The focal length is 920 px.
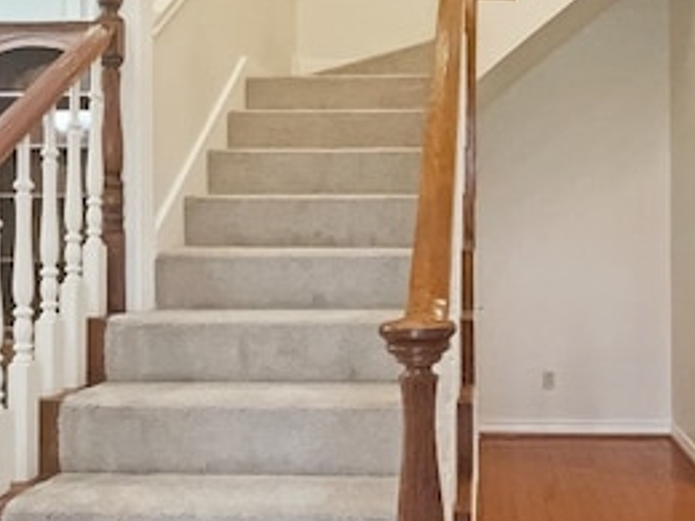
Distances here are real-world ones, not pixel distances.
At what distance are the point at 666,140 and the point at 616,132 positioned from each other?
320 millimetres

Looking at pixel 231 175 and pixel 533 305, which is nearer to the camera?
pixel 231 175

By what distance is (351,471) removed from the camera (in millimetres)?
2266

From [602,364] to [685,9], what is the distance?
2.14 m

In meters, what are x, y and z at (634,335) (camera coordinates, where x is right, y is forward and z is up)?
(1.82, 5.59, -0.47)

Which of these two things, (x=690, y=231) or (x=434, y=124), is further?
(x=690, y=231)

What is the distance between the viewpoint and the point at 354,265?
112 inches

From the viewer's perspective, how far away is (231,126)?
12.3 ft

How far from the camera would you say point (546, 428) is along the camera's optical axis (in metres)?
5.65

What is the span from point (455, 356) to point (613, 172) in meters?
3.80

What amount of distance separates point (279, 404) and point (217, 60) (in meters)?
1.77

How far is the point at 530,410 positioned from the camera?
5674 millimetres

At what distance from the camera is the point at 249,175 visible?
3502mm

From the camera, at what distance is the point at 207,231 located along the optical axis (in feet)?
10.7

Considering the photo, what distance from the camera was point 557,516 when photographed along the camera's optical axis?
4004 mm

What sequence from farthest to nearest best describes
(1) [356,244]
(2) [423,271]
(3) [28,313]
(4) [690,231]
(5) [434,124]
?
(4) [690,231], (1) [356,244], (3) [28,313], (5) [434,124], (2) [423,271]

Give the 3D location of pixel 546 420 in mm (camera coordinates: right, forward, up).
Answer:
(1271, 5658, -1020)

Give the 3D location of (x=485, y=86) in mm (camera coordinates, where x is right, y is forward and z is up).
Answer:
(713, 4705, 873)

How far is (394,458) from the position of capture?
225 centimetres

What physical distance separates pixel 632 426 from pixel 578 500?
4.84ft

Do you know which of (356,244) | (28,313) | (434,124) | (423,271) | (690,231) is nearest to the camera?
(423,271)

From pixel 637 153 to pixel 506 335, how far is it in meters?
1.39

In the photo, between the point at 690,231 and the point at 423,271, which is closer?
the point at 423,271
